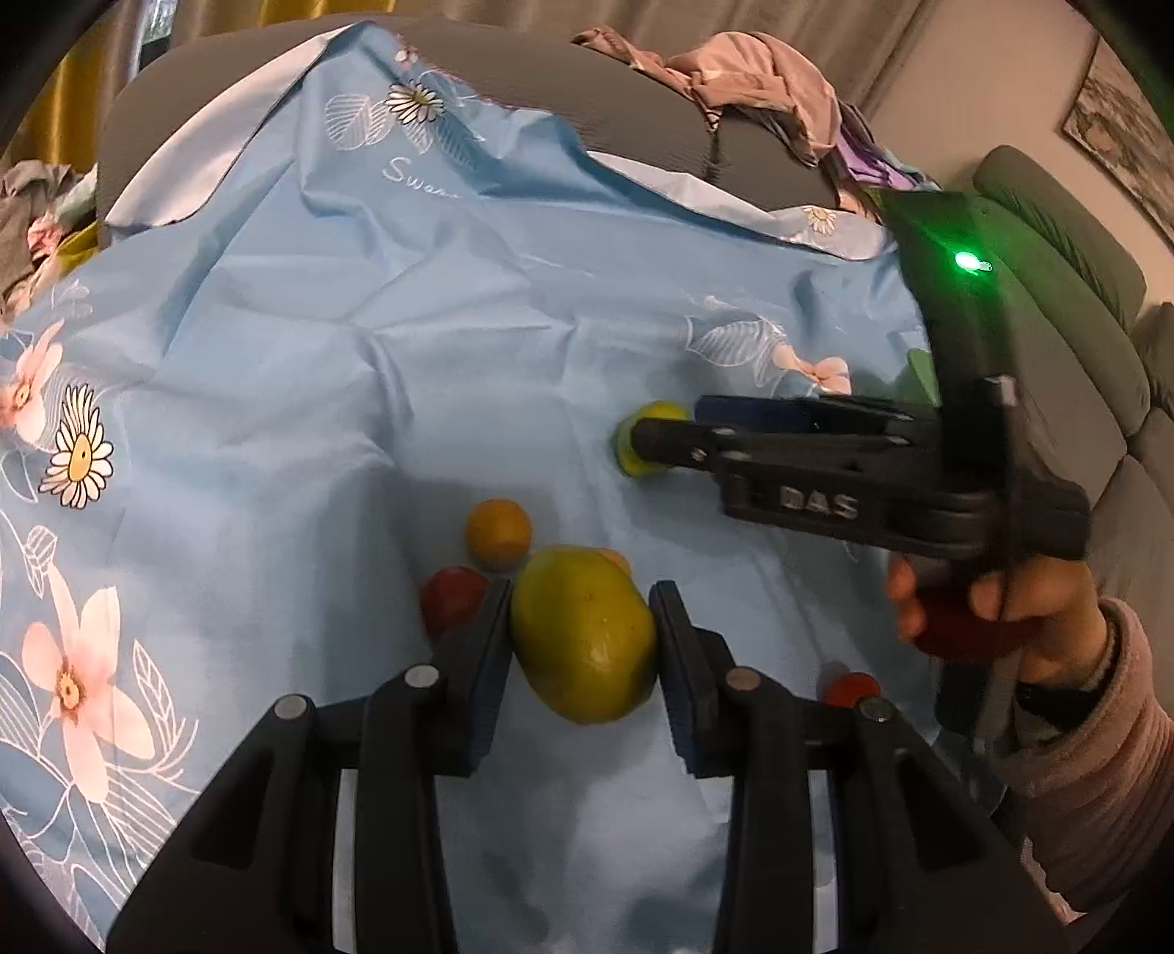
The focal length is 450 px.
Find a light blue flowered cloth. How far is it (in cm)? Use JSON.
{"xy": [417, 310], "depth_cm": 20.7}
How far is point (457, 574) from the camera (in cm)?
14.4
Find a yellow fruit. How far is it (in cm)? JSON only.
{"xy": [585, 634], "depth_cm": 9.0}
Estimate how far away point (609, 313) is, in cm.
25.3
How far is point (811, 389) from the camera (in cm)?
27.9
